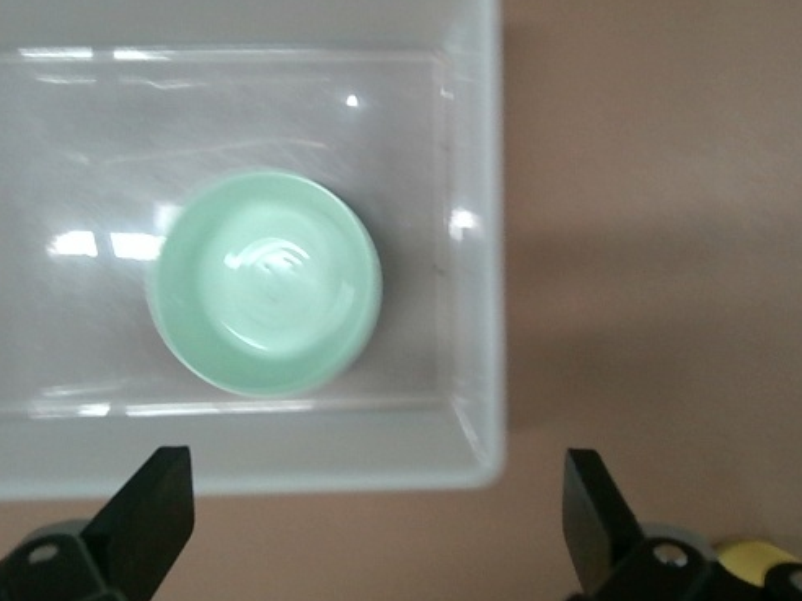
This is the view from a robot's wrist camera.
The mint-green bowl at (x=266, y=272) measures 4.9 inches across.
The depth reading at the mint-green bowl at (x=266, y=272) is 14.8 inches.
